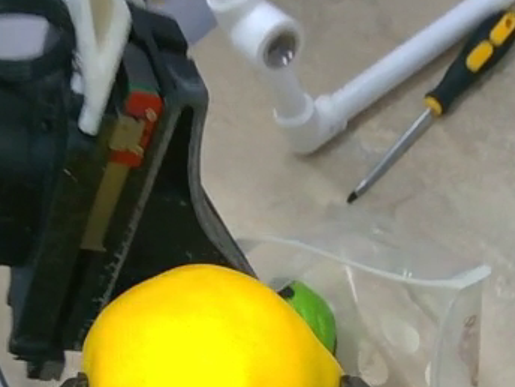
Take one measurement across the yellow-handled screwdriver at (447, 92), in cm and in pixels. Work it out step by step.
Physical size ≈ 18.3 cm
Edges: (362, 194), (514, 12)
Size in pixels = √((514 − 362)² + (194 − 12)²) = 237 px
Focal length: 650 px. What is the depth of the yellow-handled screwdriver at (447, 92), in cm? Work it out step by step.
Distance = focal length × physical size ÷ size in pixels = 650 × 18.3 ÷ 237 = 50.2 cm
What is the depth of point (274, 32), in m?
0.41
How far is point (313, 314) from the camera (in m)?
0.41
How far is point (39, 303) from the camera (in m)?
0.18
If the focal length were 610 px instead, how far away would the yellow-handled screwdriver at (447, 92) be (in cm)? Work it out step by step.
Distance = focal length × physical size ÷ size in pixels = 610 × 18.3 ÷ 237 = 47.1 cm
